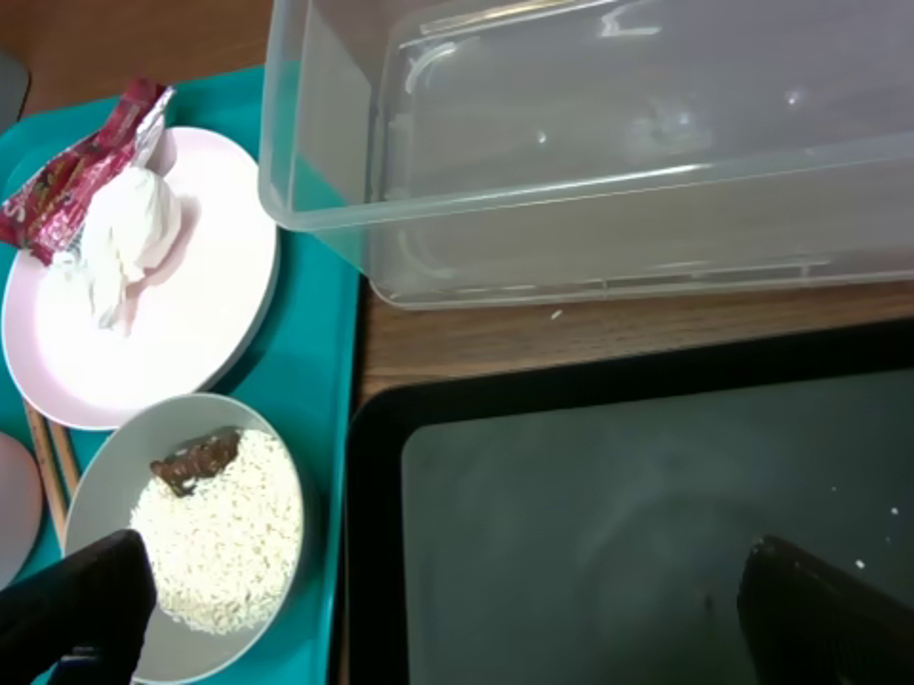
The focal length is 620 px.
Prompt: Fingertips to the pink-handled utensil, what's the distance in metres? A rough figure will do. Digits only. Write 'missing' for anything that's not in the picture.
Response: missing

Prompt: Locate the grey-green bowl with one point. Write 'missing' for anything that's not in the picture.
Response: (126, 448)

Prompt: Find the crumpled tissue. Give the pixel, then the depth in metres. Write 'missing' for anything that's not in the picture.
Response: (126, 229), 0.34 m

